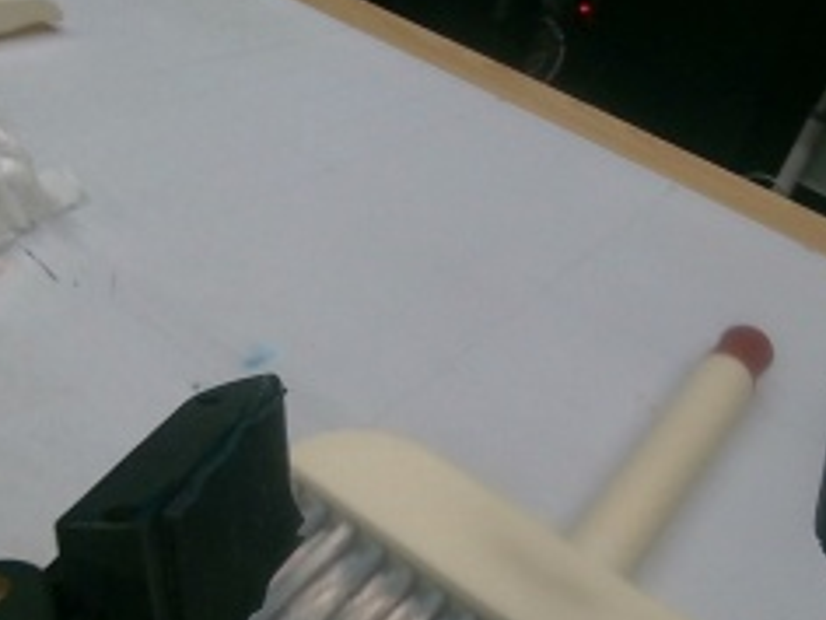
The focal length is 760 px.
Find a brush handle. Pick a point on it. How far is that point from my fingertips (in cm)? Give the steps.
Where the fingertips would meet: pixel (556, 443), depth ≈ 11.2 cm
Brush handle: pixel (617, 530), depth ≈ 23.2 cm
Ahead = object depth - fingertip depth = 23.2 - 11.2 = 12.0 cm
Right of the fingertips ≈ 2.8 cm
Down from the fingertips ≈ 3.4 cm
Distance = √(ahead² + right² + down²) = √(12.0² + 2.8² + 3.4²) = 12.8 cm
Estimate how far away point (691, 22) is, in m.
1.656
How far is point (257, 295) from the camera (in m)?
0.276
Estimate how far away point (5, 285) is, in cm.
25.1
